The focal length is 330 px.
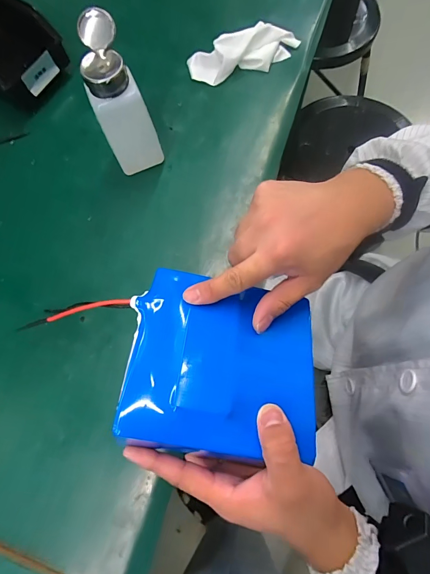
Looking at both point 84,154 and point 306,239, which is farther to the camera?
point 84,154

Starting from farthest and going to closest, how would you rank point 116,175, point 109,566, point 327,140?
point 327,140 > point 116,175 > point 109,566

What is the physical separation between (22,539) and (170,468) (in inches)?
7.14

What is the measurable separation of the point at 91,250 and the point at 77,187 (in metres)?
0.09

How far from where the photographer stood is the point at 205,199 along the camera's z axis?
0.40 metres

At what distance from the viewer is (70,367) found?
35.3 cm

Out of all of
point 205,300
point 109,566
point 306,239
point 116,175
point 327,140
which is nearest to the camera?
point 306,239

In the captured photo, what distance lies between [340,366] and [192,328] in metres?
0.25

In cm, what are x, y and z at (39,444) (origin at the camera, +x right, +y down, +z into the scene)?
(-17.3, 15.4, 33.5)

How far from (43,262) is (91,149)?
15.7 cm

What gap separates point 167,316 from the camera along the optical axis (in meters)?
0.27

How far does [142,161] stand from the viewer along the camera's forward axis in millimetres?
391

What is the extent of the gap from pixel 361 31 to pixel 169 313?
0.88m

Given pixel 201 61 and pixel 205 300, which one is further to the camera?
pixel 201 61

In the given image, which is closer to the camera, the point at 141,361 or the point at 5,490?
the point at 141,361

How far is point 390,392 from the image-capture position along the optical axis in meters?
0.30

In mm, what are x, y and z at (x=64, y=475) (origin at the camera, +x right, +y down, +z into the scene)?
(-144, 179, 324)

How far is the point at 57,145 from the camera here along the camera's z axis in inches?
16.79

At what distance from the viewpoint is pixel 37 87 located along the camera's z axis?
41.7 cm

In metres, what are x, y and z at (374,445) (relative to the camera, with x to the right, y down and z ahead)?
(0.153, 0.151, 0.318)

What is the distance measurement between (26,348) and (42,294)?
0.195ft

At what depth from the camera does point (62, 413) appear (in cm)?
34.3

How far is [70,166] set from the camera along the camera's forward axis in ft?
1.37
